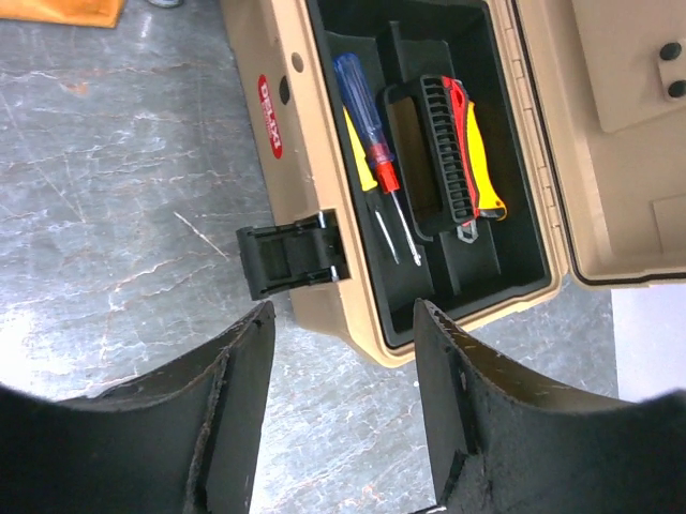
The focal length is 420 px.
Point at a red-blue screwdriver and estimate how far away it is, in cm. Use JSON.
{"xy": [358, 101], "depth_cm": 34.9}
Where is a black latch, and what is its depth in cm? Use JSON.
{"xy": [284, 257], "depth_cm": 30.9}
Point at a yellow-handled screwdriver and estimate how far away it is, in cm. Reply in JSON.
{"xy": [372, 193], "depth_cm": 34.8}
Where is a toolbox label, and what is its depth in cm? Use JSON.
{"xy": [265, 99], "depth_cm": 38.9}
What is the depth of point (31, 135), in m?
0.349
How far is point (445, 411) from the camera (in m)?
0.102
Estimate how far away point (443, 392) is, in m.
0.104
